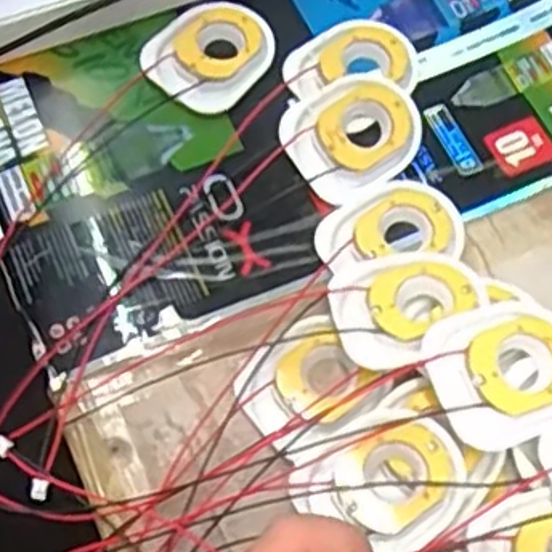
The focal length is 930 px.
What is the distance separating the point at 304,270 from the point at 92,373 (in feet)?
0.306

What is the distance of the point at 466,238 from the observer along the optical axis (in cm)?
38.2

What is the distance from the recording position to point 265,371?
1.152 feet

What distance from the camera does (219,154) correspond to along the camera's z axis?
1.300 feet

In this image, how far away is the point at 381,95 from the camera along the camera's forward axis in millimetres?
399

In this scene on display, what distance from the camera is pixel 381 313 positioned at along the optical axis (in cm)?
35.0

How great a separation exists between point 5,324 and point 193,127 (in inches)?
5.28

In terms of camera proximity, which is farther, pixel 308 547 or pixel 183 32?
pixel 183 32

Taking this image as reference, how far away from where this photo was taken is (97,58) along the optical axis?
1.389ft

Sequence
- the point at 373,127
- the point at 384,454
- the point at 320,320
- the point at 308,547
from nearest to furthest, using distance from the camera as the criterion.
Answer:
the point at 308,547
the point at 384,454
the point at 320,320
the point at 373,127

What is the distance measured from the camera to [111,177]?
15.52 inches

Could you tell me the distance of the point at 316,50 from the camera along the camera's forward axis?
1.371 ft

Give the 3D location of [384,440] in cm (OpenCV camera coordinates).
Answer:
(3.8, 5.8, 32.7)

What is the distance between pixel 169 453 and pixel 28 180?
0.433ft

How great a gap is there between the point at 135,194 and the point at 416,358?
0.139 meters

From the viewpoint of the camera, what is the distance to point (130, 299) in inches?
14.52

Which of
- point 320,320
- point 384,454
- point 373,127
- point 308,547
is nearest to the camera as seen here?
point 308,547

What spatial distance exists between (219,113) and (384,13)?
0.311 ft

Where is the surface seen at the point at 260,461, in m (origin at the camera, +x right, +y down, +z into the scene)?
(-0.005, 0.065, 0.327)

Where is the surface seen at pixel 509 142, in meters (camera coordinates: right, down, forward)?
(0.102, -0.059, 0.406)

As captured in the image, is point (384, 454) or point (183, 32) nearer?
point (384, 454)

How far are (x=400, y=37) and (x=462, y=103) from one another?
4.2cm
